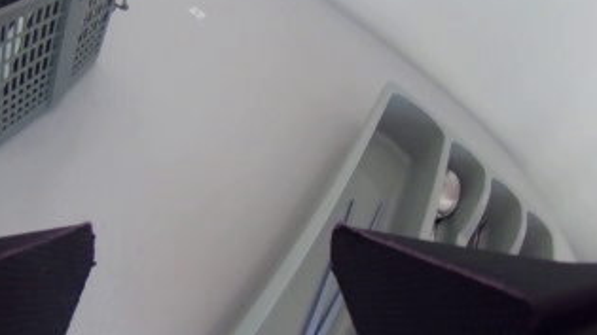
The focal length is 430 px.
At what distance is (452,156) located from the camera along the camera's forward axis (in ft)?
1.49

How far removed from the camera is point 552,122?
25.47 inches

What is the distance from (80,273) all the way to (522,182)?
0.69 meters

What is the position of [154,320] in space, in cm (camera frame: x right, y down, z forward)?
(-8.2, 9.4, 23.6)

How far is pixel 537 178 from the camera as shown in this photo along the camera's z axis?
0.71 m

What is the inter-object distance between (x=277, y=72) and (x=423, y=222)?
226 mm

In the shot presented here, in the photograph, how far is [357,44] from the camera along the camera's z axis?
1.994 feet

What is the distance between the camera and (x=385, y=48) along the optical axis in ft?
2.16

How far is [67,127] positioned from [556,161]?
29.57 inches

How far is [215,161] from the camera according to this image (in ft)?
1.10

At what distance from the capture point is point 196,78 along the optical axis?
1.261 ft

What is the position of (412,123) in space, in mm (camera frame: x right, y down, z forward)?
(125, -45, 457)

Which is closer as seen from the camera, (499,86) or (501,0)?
(501,0)

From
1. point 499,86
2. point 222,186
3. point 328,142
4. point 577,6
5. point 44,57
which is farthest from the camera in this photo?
point 499,86

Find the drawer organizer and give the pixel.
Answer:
(374, 131)

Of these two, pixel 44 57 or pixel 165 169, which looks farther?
pixel 165 169

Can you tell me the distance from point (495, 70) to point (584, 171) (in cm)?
26.4

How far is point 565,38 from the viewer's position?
0.57 meters
